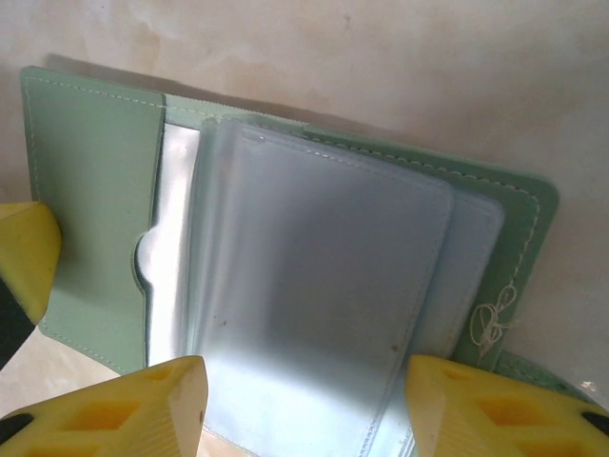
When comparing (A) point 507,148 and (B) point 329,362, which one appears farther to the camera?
(B) point 329,362

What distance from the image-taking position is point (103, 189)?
0.400ft

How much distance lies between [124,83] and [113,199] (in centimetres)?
3.7

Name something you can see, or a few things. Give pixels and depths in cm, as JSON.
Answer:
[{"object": "green cover", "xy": [90, 219], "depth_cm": 12.7}]

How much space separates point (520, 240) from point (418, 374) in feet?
0.123

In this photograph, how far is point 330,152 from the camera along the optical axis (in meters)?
0.091

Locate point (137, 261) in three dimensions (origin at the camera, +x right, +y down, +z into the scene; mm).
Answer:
(-56, 10, 126)

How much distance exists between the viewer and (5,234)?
103 mm

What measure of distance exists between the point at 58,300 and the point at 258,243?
0.098 meters

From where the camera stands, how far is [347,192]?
9.1cm

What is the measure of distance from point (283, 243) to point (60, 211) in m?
0.088

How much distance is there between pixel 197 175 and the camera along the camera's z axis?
10.8 centimetres

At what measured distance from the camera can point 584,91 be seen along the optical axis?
74mm

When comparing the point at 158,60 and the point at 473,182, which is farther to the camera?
the point at 158,60

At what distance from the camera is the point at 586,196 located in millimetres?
77

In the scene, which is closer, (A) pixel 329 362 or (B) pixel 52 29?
(A) pixel 329 362

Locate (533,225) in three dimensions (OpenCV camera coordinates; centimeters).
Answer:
(5.0, -0.2, 8.1)

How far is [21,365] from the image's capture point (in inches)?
6.92
